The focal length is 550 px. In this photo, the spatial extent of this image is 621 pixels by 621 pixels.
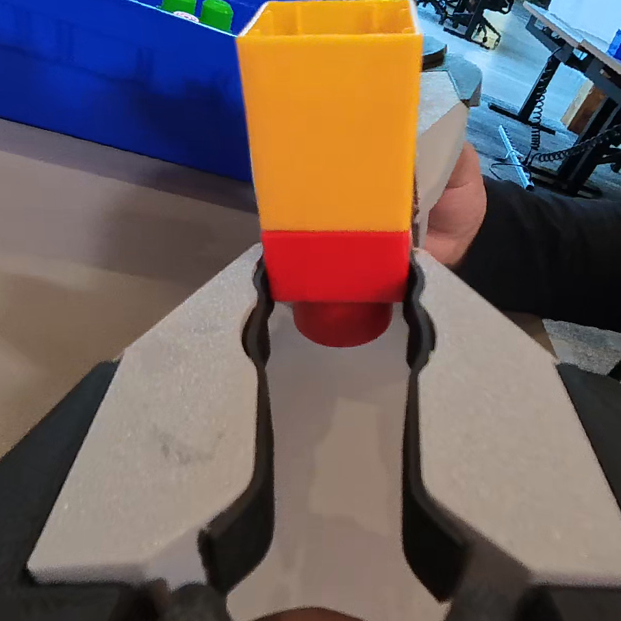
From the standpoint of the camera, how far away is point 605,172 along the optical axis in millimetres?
3570

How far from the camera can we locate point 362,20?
0.109m

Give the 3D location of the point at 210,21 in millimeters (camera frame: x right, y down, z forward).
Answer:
(-83, -249, 473)

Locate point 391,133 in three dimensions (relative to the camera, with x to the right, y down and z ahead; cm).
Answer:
(1.5, -3.3, 10.0)

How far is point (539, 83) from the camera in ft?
11.683

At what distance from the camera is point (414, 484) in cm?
7.3

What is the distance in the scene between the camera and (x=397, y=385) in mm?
303

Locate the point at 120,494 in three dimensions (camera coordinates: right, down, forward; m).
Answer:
(-0.024, 0.023, 0.073)

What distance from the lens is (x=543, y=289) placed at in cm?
38.9

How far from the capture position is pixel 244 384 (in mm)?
90

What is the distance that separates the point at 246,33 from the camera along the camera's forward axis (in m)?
0.096

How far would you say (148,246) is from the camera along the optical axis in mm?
327
